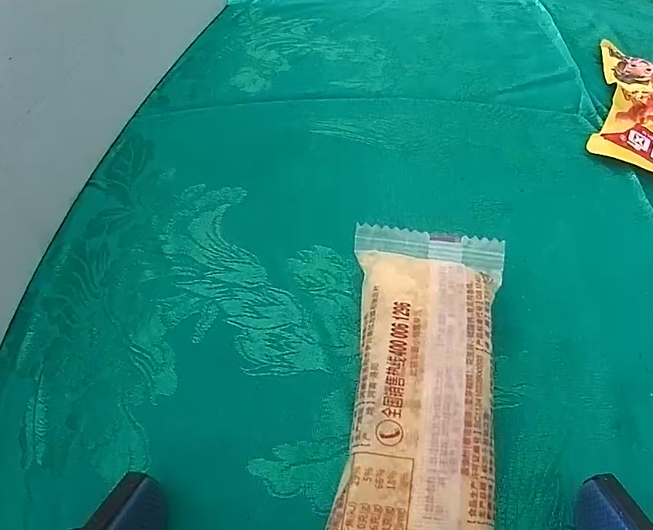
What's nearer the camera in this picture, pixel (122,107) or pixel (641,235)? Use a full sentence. When pixel (122,107) and pixel (641,235) are compared by distance to the camera, the closer is pixel (641,235).
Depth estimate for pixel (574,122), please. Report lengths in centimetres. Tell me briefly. The z-distance from the camera to pixel (574,122) is 21.4cm.
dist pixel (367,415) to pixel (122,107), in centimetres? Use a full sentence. In the real scene, pixel (367,415) and pixel (122,107) are separated by 19.2cm, point to point.
